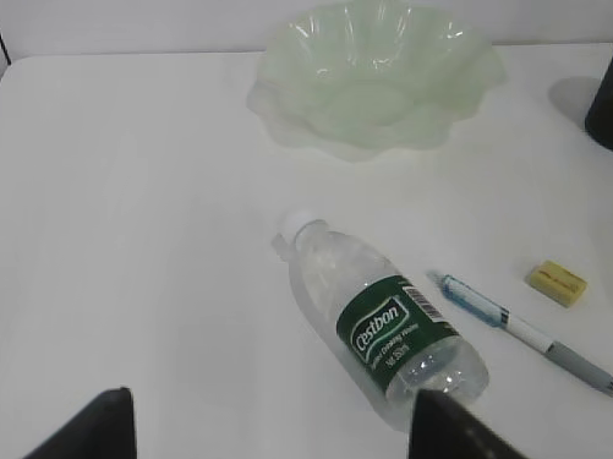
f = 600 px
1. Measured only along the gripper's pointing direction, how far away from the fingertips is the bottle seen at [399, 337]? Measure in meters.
Looking down the gripper's axis, the fingertips are behind the bottle seen at [399, 337] by 0.214 meters.
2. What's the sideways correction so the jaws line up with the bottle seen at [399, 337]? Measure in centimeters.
The sideways correction needed to align the end effector with the bottle seen at [399, 337] is 7.9 centimeters right.
